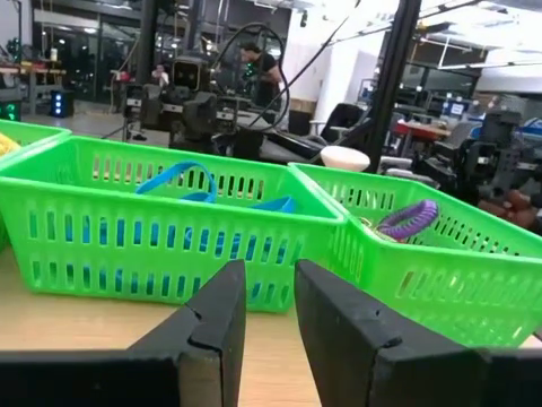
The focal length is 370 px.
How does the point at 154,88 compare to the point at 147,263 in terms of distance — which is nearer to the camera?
the point at 147,263

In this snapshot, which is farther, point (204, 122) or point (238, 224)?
point (204, 122)

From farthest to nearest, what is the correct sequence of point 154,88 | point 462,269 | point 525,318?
point 154,88 > point 525,318 > point 462,269

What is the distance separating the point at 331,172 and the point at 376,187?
0.040m

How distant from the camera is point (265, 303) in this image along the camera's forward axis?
181 millimetres

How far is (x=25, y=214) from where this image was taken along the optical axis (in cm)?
13.7

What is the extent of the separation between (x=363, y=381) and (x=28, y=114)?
211.29 inches

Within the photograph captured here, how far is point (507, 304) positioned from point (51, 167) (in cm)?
24.2

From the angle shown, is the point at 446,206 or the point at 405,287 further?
the point at 446,206

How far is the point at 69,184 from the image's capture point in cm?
21.9

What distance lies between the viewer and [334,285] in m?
0.086

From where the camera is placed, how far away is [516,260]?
164 mm

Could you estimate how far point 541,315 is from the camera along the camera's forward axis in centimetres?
18.4

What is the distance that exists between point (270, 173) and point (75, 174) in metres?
0.129

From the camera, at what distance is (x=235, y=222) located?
0.153m

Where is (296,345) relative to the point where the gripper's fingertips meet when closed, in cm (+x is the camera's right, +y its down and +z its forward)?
(1.1, 4.5, 5.8)

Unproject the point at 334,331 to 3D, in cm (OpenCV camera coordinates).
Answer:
(1.3, 2.6, 7.5)

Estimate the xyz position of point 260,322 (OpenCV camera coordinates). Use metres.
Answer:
(-0.006, 0.058, 0.176)

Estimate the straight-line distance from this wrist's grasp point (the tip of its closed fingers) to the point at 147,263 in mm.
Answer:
73

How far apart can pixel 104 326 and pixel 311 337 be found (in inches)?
4.04

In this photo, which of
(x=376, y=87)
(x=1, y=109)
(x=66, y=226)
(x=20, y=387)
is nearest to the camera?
(x=20, y=387)

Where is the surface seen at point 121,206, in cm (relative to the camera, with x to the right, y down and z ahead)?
(-6.0, 0.1, 14.1)

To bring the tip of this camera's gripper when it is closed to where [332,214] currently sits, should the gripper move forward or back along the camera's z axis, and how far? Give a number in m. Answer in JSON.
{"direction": "forward", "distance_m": 0.059}

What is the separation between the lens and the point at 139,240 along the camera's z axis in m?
0.153

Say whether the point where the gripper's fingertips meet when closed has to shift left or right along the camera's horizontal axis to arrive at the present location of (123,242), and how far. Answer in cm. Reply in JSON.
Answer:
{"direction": "left", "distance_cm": 6.3}

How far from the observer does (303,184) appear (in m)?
0.216

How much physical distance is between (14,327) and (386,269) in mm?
154
